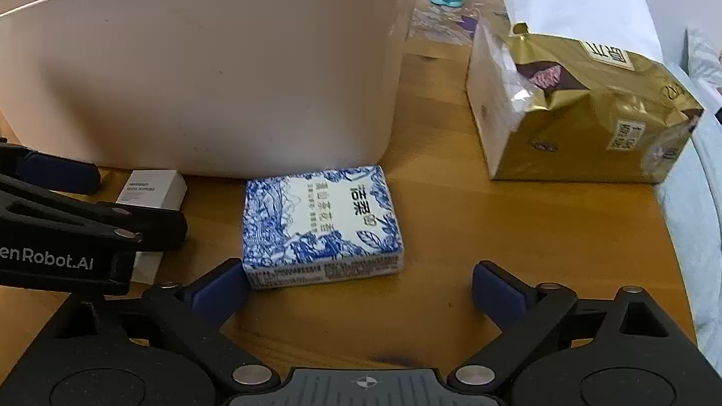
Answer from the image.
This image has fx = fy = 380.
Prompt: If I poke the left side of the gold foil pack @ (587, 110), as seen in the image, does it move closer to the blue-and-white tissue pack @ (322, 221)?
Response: No.

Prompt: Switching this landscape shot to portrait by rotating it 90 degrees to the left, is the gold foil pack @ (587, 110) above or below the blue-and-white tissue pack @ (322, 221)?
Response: Above.

